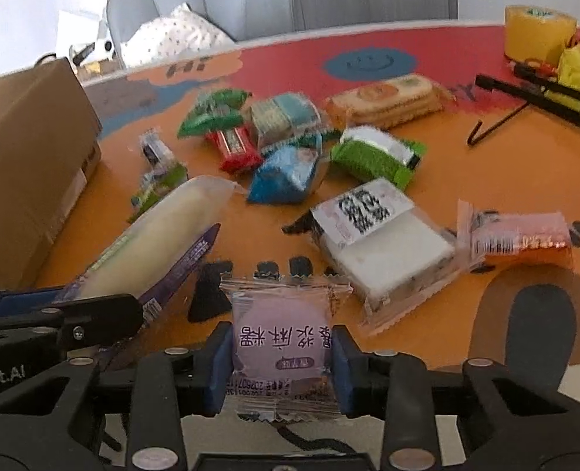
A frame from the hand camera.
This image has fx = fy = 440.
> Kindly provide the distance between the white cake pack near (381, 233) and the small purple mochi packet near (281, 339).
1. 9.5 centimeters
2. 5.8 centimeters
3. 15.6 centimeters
1
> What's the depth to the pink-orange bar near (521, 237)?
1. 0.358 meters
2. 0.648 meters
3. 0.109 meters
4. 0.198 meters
4
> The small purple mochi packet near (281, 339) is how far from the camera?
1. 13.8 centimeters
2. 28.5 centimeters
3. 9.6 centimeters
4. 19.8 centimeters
1
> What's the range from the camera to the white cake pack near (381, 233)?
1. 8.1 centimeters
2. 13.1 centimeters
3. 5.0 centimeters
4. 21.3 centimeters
4
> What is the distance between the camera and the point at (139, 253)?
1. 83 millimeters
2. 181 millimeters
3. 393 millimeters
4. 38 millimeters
2
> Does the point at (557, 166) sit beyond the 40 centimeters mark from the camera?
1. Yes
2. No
2
